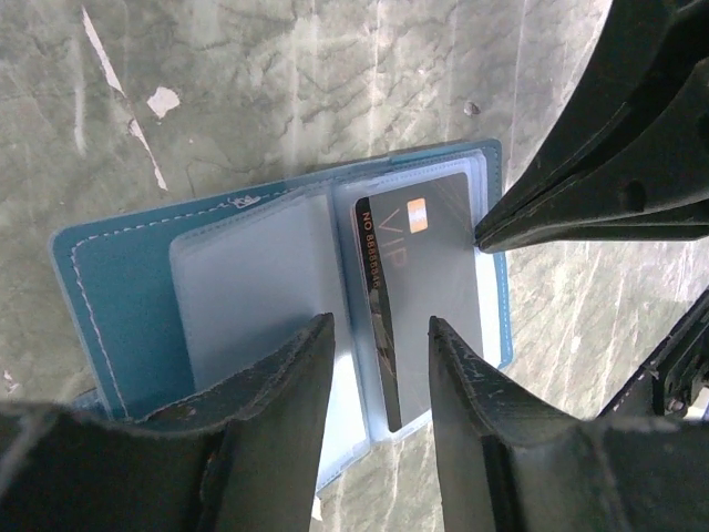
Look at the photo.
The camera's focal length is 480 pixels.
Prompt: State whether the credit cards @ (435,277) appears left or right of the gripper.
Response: Right.

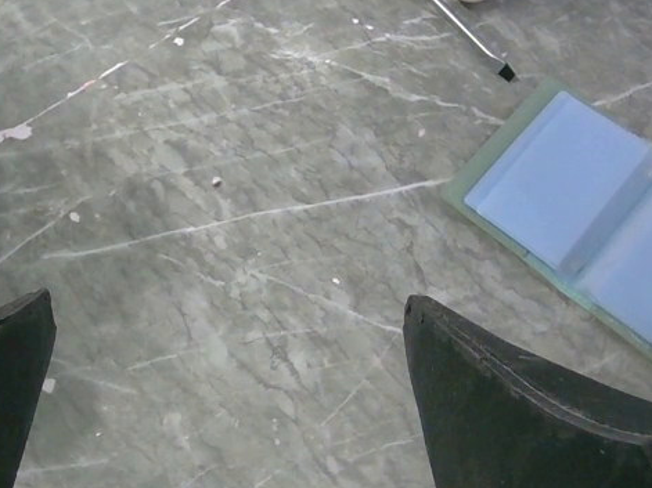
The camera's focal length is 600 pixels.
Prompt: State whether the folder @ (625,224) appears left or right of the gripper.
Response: Right.

